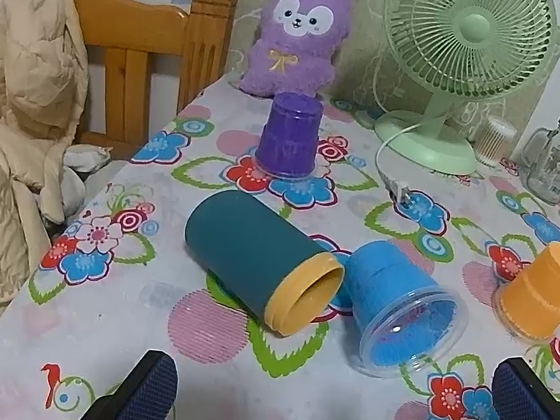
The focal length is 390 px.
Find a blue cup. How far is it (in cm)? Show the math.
Location: (427, 326)
Opposite edges: (390, 242), (419, 366)
Size in pixels = √((419 − 390)² + (366 − 242)²) = 127 px
Real size ≈ 9.6 cm
Distance = focal length × real size / size in pixels = 390 × 9.6 / 127 = 29.5 cm
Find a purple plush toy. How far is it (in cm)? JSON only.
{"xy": [304, 22], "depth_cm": 49.9}
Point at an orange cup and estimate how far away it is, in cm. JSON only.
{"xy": [547, 286], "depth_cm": 29.6}
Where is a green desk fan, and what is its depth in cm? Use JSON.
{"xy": [470, 16], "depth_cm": 36.6}
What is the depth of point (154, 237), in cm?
29.6
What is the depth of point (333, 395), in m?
0.239
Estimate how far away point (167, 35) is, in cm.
54.4
